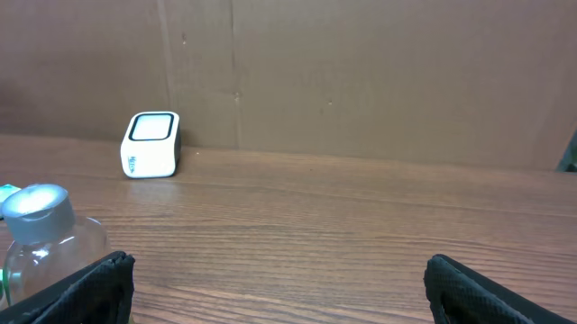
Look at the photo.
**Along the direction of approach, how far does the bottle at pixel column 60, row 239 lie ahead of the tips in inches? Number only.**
2.7

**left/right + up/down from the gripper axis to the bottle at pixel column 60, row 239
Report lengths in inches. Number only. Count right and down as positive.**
(-5.5, 1.9)

